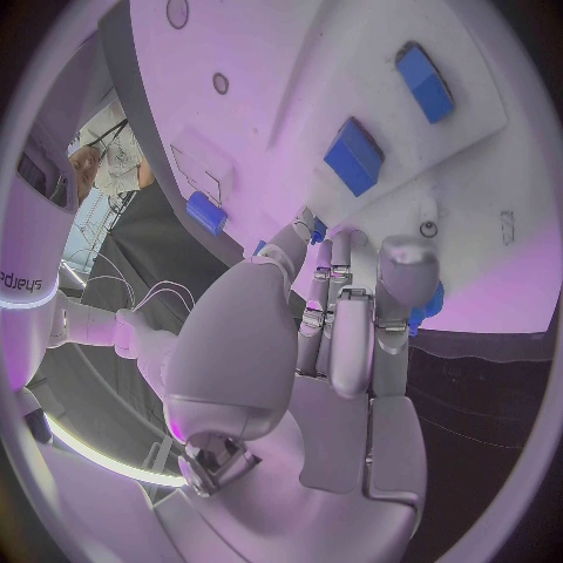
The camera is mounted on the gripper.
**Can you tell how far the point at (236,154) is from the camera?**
around 4.6in

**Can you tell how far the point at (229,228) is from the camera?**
around 11.0in

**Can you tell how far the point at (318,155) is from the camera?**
around 3.1in

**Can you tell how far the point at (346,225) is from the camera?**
around 4.6in

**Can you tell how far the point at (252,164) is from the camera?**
around 4.7in

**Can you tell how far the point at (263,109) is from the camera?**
around 2.7in

